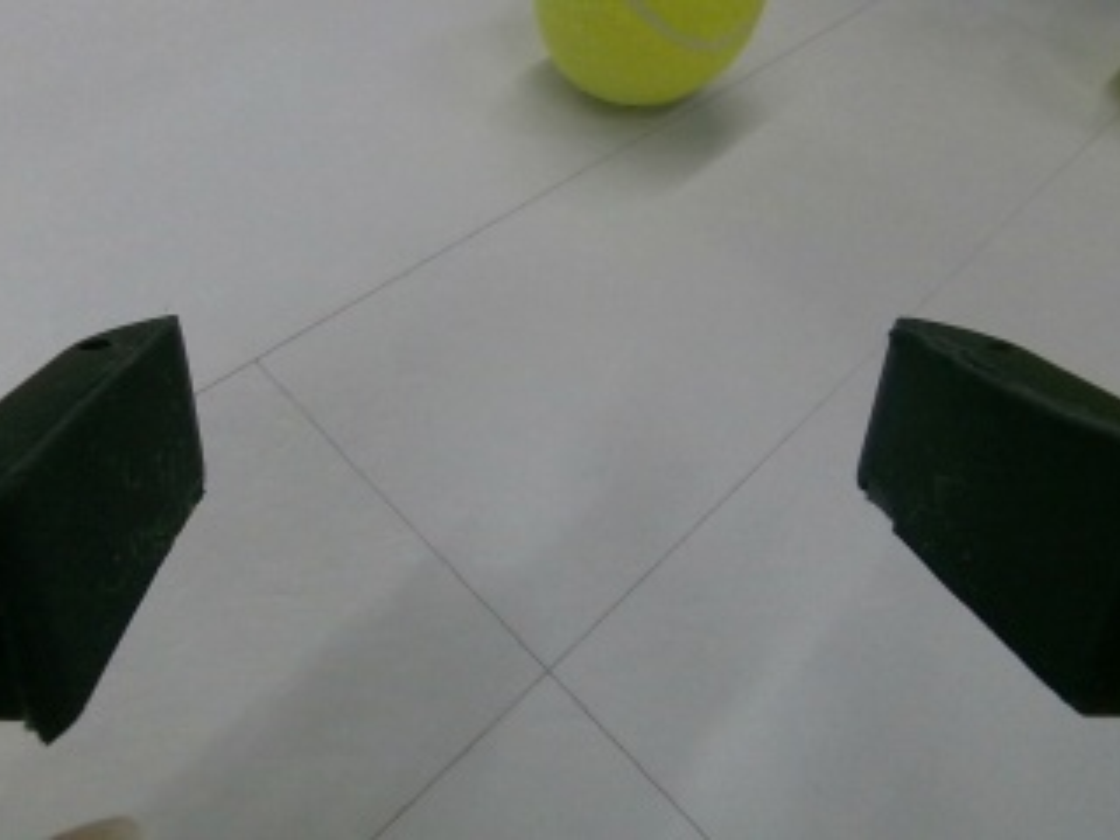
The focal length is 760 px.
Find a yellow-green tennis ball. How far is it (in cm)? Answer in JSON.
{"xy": [638, 50], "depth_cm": 20.3}
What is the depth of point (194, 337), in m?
0.17
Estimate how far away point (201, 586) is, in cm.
13.8
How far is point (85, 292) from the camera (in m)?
0.18
